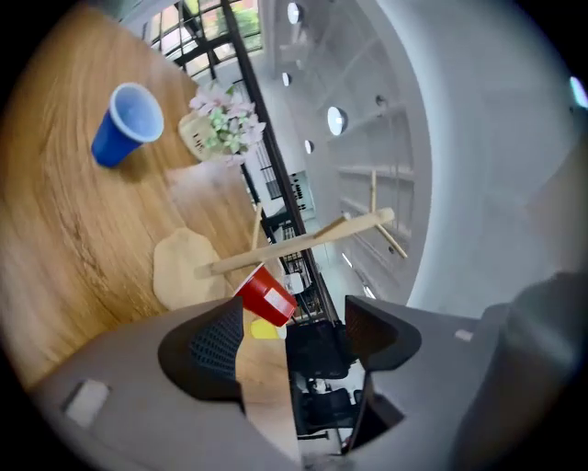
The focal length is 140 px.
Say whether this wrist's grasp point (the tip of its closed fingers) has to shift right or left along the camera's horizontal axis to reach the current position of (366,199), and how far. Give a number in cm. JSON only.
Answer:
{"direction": "right", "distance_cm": 258.3}

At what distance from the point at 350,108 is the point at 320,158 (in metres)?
2.93

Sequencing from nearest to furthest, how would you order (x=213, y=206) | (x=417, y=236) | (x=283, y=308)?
(x=283, y=308) → (x=213, y=206) → (x=417, y=236)

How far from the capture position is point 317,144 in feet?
18.78

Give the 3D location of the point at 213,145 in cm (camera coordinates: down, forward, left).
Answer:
(-19.5, 26.1, 19.0)

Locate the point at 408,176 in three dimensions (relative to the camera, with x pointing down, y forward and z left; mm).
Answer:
(-1218, 2481, -2481)

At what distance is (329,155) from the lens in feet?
19.61

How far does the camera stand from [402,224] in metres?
3.19

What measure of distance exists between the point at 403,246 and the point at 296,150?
18.780 feet

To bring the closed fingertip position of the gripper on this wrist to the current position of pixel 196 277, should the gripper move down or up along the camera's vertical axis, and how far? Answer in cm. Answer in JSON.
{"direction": "down", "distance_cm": 2.2}

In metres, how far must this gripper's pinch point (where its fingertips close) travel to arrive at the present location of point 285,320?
0.09

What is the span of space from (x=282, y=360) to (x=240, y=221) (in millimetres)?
520

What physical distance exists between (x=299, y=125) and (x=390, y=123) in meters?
4.28

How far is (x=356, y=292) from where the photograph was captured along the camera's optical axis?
6119mm

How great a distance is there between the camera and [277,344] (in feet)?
1.31

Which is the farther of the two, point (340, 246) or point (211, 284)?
point (340, 246)

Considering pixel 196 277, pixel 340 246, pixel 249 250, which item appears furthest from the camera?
pixel 340 246

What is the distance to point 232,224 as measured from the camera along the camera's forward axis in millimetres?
415

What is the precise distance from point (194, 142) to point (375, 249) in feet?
18.51

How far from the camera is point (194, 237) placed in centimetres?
21.7

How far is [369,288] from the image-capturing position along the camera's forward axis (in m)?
5.47

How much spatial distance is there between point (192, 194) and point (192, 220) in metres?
0.06

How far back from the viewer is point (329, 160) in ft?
19.99

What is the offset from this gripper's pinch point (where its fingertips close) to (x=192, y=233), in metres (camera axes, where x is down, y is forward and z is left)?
(-0.049, 0.105, 0.195)

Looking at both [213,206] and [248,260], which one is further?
[213,206]

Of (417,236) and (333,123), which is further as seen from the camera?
(333,123)

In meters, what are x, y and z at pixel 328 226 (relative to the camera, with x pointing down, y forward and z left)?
(-0.006, 0.191, -0.044)
